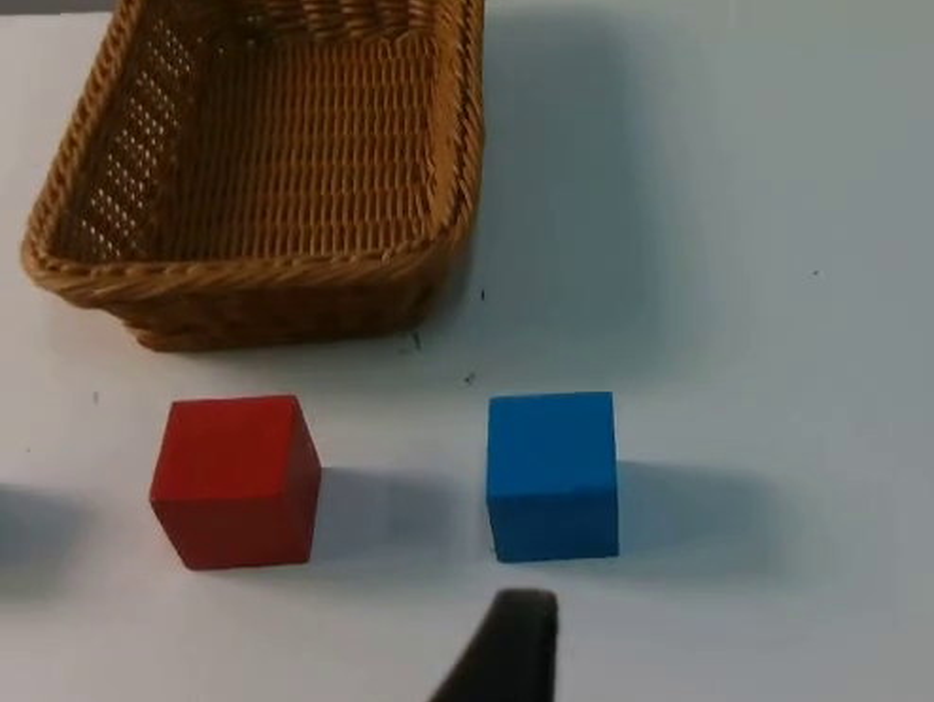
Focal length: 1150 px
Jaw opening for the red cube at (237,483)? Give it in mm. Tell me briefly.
The breadth of the red cube at (237,483) is about 72 mm.

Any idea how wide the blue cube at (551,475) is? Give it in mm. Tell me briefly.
In reality, the blue cube at (551,475) is 49 mm wide.

